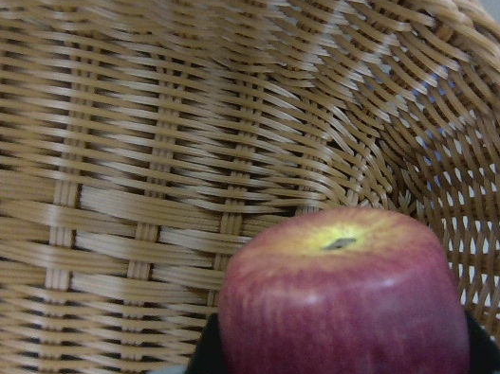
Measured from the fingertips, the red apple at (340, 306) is 4.9 cm away.
